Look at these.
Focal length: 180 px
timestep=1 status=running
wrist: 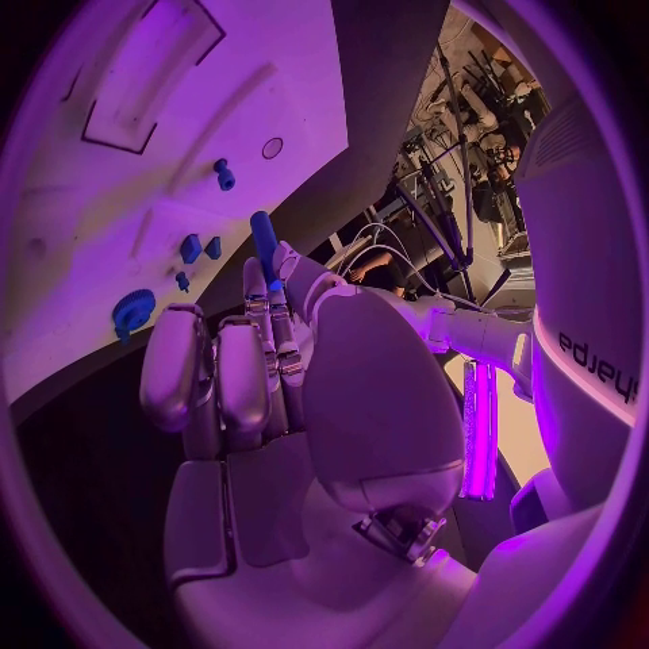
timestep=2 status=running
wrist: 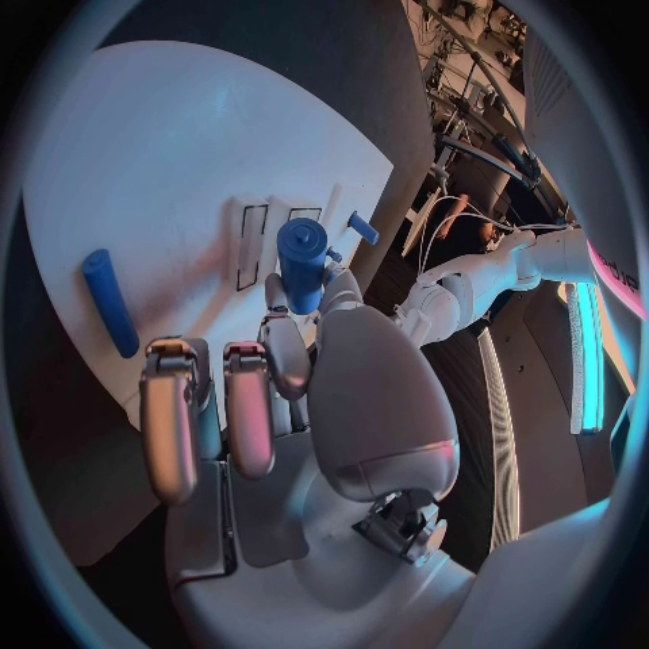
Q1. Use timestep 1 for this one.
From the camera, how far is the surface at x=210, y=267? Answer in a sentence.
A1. In camera coordinates, the surface at x=210, y=267 has a depth of 256 mm.

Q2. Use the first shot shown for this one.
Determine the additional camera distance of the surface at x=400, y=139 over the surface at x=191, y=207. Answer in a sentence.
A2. Seen from the camera, the surface at x=400, y=139 lies further off than the surface at x=191, y=207 by about 124 mm.

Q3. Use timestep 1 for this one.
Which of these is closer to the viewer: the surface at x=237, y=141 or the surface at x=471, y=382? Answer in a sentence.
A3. Of the surface at x=237, y=141 and the surface at x=471, y=382, the lower depth value goes to the surface at x=237, y=141.

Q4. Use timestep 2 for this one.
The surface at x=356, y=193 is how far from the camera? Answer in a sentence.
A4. The range from the camera to the surface at x=356, y=193 is 208 mm.

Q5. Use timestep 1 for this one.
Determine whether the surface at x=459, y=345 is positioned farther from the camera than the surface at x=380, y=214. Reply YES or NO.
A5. NO

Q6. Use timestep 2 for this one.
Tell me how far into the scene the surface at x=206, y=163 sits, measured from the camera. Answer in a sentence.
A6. The depth at the surface at x=206, y=163 is 68 mm.

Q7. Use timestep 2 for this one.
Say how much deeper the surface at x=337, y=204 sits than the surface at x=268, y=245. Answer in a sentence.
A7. The difference in camera distance, the surface at x=337, y=204 minus the surface at x=268, y=245, is 62 mm.

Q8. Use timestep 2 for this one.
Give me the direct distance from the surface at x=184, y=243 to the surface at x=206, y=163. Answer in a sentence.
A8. The estimated distance from the surface at x=206, y=163 to the surface at x=184, y=243 is 38 mm.

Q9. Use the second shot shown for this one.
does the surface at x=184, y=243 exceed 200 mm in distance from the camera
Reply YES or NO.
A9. NO

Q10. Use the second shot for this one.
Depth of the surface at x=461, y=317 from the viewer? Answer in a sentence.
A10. The surface at x=461, y=317 lies at roughly 288 mm from the camera.

